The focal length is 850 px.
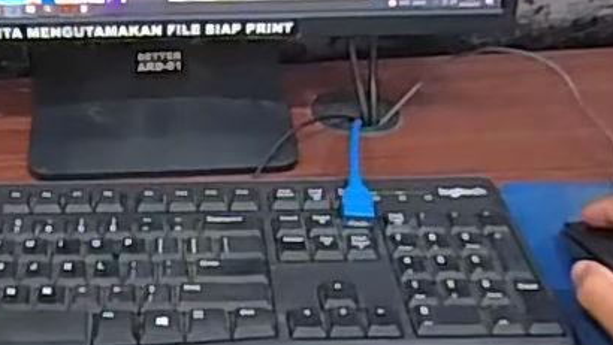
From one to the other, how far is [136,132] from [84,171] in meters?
0.050

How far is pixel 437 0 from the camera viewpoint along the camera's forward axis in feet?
1.983

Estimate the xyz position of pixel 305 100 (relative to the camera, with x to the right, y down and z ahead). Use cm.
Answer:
(-0.2, -5.7, 67.3)

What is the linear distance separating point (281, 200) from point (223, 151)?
0.080m

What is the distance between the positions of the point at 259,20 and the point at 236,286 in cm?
20.8

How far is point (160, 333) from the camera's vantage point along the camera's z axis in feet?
1.426

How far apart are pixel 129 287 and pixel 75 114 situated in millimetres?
202

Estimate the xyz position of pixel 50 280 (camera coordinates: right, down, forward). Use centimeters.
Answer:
(-14.1, 5.9, 45.7)

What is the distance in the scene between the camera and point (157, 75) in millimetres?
643

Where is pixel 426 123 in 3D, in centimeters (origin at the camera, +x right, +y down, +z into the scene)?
(8.9, -3.8, 66.1)

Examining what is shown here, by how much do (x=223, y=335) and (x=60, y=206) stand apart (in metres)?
0.140

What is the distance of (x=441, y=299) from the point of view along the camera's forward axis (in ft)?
1.549

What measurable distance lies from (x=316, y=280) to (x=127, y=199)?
12.8cm

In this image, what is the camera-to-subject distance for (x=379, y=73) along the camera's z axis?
676mm

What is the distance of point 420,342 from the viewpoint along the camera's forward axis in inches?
17.90

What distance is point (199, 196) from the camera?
0.524 meters

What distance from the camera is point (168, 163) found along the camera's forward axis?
1.907 feet

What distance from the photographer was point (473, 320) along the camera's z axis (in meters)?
0.464
